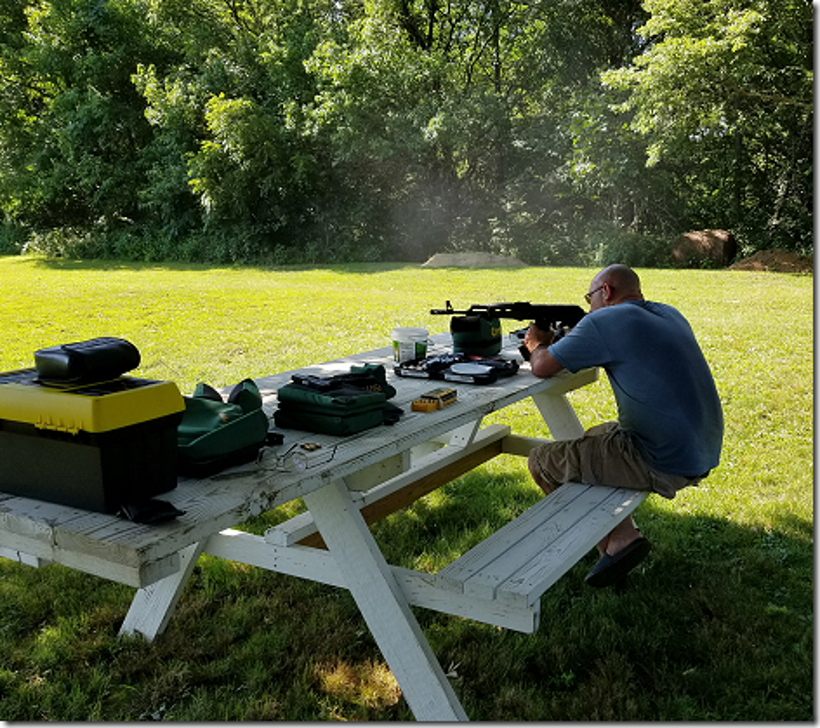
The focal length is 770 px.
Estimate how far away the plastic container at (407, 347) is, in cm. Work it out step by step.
Edge pixels: (392, 345), (427, 345)
Physical size ≈ 16.6 cm
Size in pixels = 427 - 392 = 35 px
Distance = focal length · physical size / size in pixels = 770 · 16.6 / 35 = 365.2 cm
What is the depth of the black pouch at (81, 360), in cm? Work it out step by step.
Edge pixels: (36, 371), (139, 352)
Physical size ≈ 24.9 cm
Size in pixels = √((139 - 36)² + (371 - 352)²) = 105 px
Distance = focal length · physical size / size in pixels = 770 · 24.9 / 105 = 182.6 cm
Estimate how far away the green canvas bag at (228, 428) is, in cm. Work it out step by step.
Edge pixels: (203, 382), (203, 477)
Physical size ≈ 26.3 cm
Size in pixels = 477 - 382 = 95 px
Distance = focal length · physical size / size in pixels = 770 · 26.3 / 95 = 213.2 cm
